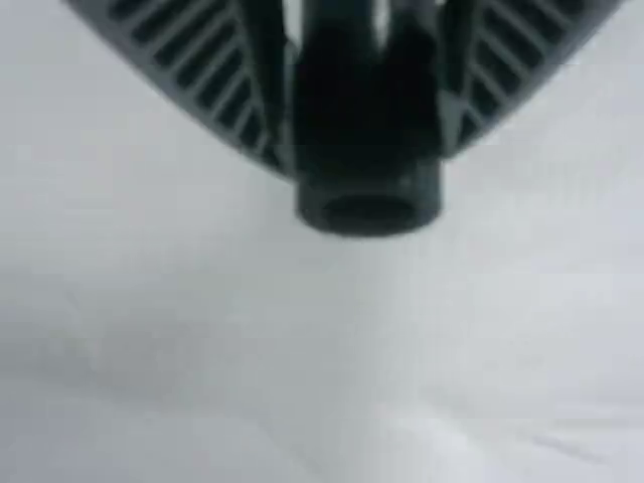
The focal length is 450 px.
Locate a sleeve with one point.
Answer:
(369, 192)

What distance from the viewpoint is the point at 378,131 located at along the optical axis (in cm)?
8.2

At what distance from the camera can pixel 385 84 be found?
82 millimetres

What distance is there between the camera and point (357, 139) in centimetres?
8.2

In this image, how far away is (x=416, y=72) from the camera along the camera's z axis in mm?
83
